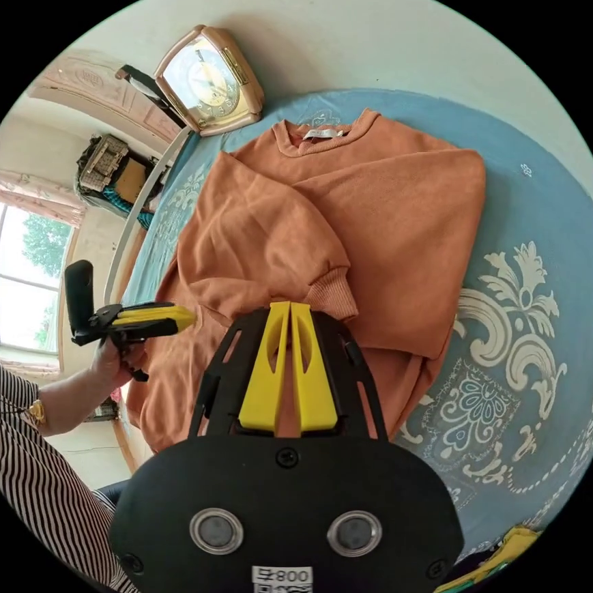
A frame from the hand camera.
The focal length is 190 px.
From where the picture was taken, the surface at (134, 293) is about 66 cm away.
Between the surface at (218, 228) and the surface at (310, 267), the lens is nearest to the surface at (310, 267).
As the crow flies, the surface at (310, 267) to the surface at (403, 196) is 16 cm.
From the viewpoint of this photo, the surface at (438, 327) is 17 cm away.
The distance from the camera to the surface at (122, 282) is 249 cm.
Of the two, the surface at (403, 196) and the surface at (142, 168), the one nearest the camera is the surface at (403, 196).
